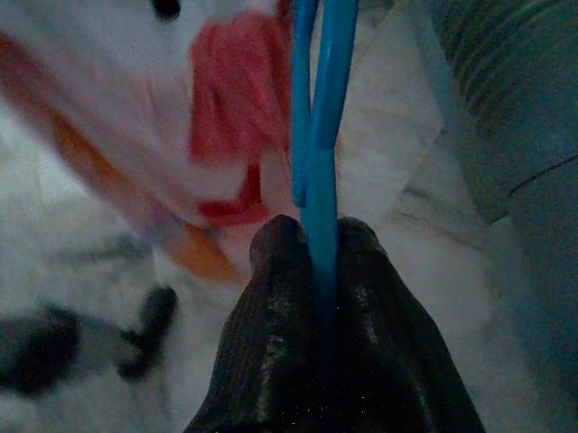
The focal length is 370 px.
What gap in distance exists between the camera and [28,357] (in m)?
0.38

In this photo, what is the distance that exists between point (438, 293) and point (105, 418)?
648mm

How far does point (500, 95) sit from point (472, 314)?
41.5 cm

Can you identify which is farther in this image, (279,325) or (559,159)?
(559,159)

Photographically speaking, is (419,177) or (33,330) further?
(419,177)

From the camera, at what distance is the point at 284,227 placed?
3.22 inches

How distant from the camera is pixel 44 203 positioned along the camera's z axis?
830mm

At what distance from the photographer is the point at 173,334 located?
0.69m

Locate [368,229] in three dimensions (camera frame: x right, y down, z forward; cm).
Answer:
(1.9, 0.4, 8.5)

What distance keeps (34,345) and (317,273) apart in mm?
433

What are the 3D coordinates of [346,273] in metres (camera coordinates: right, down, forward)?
(0.011, 0.011, 0.070)

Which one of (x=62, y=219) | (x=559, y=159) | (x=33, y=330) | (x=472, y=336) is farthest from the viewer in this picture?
(x=62, y=219)

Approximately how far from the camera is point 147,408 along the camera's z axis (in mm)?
658

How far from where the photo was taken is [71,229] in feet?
2.61

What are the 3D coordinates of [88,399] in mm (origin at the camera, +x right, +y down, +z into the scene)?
(-379, 349, 681)

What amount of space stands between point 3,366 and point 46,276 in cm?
48.8

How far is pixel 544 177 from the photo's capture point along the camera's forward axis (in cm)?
32.3

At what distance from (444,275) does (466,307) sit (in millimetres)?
63

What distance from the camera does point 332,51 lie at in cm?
7.1

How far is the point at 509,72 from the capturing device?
345 millimetres

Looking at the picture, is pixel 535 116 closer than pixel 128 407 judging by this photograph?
Yes

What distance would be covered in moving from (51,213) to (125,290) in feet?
0.91

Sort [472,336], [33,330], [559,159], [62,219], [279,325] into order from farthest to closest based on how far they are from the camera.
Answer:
[62,219] > [472,336] > [33,330] > [559,159] > [279,325]
